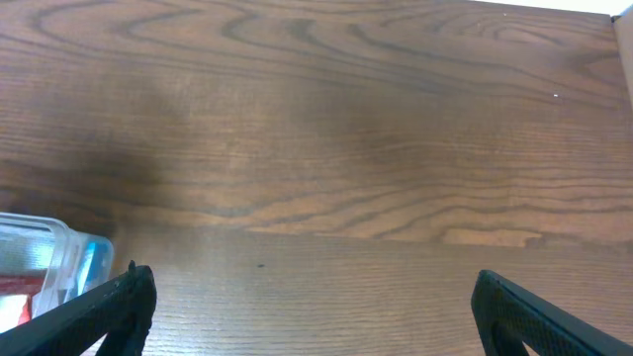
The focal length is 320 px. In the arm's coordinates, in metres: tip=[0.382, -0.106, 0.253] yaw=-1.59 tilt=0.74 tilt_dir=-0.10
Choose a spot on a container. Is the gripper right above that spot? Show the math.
Container: pixel (55, 258)
Where the gripper would land: (297, 282)
Gap right in the image ≈ -0.209 m
Gap up in the image ≈ 0.019 m
Image right, in the arm's axes = (cos(yaw), sin(yaw)) = (cos(-1.59), sin(-1.59)) = (-0.019, -1.000)
Image up, in the arm's axes = (-sin(yaw), cos(yaw)) = (1.000, -0.019)
Move = gap right × image right + gap up × image up = -0.209 × (-0.019, -1.000) + 0.019 × (1.000, -0.019) = (0.023, 0.209) m
Goal = tip + move = (0.382, -0.106) + (0.023, 0.209) = (0.405, 0.103) m
Distance to move = √(0.023² + 0.209²) = 0.210 m
Lined up (within 0.02 m)? 0.210 ≥ 0.02, so no
